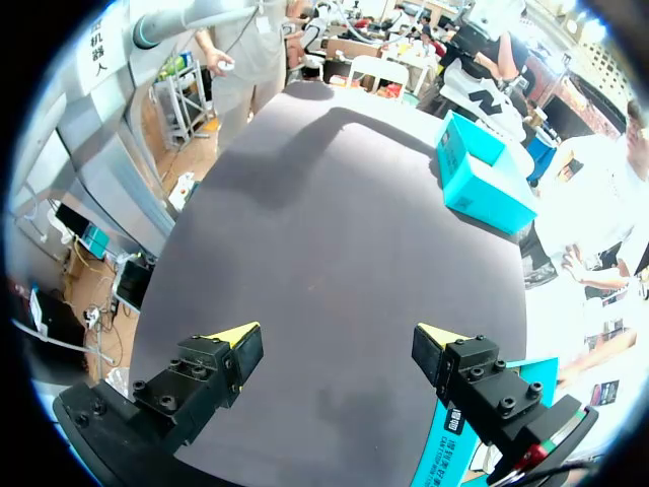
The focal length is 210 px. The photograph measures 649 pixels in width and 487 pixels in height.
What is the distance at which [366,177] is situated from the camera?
527 mm

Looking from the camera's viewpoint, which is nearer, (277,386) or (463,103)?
(277,386)

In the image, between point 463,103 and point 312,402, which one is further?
point 463,103

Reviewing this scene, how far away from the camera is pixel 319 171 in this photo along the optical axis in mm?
510

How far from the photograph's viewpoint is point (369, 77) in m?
1.941

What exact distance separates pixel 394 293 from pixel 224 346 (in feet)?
1.227

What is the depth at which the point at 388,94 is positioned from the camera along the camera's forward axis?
191.4 centimetres

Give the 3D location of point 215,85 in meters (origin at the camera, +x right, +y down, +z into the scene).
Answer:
(-0.572, -0.760, 0.645)

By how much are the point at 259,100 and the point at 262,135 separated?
23.17 inches

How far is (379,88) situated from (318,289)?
2750 mm

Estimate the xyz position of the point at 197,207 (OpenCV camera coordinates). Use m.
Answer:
(-0.332, -0.099, 0.415)

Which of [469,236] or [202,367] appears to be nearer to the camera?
[202,367]

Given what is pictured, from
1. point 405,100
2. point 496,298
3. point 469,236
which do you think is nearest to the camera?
point 496,298

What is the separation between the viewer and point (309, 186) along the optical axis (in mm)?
485

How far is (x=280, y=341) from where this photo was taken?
0.336 m

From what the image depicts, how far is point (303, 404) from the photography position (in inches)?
11.57

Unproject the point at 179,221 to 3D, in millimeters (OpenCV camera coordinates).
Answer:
(-368, -65, 393)

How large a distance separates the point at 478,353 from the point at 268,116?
78.4 cm

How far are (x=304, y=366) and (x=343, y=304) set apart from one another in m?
0.133

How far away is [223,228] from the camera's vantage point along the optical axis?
0.405 meters

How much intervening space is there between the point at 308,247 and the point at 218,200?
0.246 m

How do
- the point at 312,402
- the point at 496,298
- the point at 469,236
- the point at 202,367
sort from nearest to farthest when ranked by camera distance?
the point at 202,367 < the point at 312,402 < the point at 496,298 < the point at 469,236

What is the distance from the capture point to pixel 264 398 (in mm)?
286
